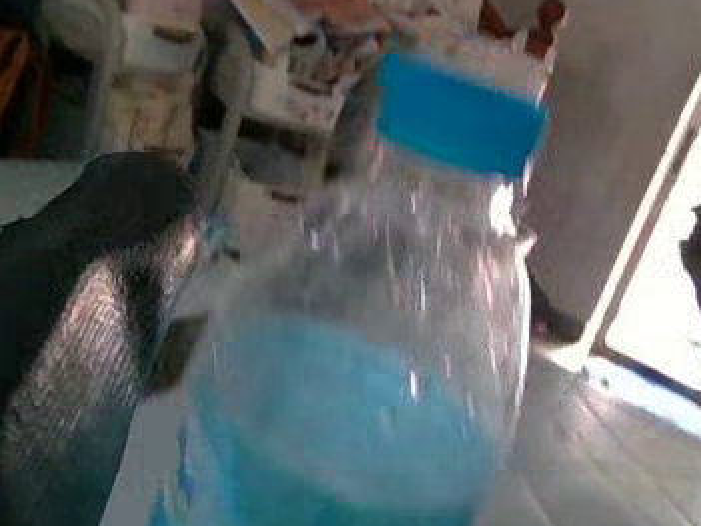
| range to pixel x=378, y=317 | 13 cm |
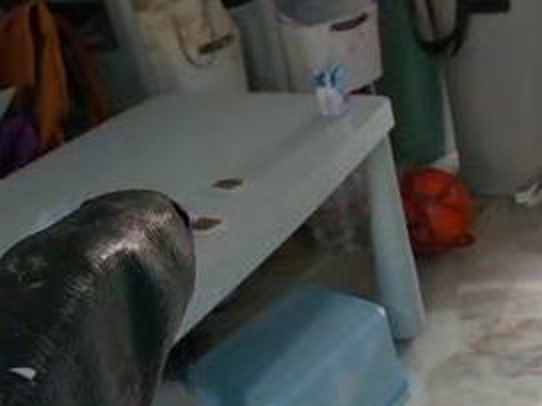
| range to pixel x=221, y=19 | 150 cm |
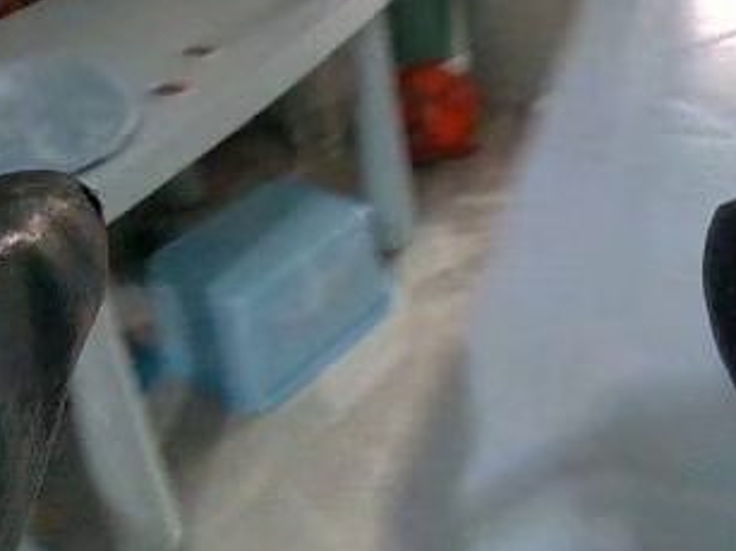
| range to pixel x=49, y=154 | 89 cm |
